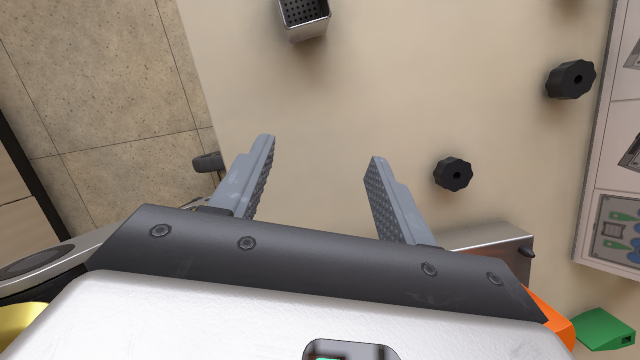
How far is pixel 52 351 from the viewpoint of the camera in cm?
3.4

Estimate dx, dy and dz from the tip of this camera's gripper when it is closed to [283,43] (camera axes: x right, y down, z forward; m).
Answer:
(-0.037, -0.118, 0.071)

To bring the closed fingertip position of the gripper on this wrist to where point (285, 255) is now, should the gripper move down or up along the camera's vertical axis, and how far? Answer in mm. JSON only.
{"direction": "down", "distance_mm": 33}

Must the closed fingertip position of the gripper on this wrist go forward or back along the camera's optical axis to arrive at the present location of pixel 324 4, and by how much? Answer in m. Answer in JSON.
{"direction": "forward", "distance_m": 0.041}

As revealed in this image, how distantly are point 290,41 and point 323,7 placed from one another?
0.04 metres

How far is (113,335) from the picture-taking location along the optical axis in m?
0.04

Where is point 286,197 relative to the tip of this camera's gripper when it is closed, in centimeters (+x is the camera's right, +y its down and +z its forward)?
(-4.0, 3.5, 11.5)

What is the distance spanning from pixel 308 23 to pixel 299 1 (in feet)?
0.15

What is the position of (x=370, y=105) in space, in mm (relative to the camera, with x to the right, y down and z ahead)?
(54, -79, 244)

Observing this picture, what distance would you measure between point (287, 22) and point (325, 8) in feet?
0.13

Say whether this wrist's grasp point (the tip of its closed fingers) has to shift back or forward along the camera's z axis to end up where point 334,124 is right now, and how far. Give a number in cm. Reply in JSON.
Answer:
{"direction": "forward", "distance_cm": 9.5}

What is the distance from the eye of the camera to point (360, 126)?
250 millimetres

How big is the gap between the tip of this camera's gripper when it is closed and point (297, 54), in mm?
134

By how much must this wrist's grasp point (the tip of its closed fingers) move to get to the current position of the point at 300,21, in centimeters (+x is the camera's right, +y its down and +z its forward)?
(-2.0, -13.5, 6.3)

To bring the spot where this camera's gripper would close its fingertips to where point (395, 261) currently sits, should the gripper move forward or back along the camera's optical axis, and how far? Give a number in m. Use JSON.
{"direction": "back", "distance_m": 0.088}

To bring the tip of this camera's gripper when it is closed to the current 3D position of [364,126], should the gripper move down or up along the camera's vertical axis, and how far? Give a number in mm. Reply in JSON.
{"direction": "up", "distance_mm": 44}

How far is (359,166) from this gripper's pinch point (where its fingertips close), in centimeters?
11.9

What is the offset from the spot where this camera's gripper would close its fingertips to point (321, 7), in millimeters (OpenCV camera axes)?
(0, -143, 57)

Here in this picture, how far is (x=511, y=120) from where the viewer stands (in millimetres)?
259

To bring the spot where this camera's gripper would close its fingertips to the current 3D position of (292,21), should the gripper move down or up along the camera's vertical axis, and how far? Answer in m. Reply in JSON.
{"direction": "up", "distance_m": 0.134}
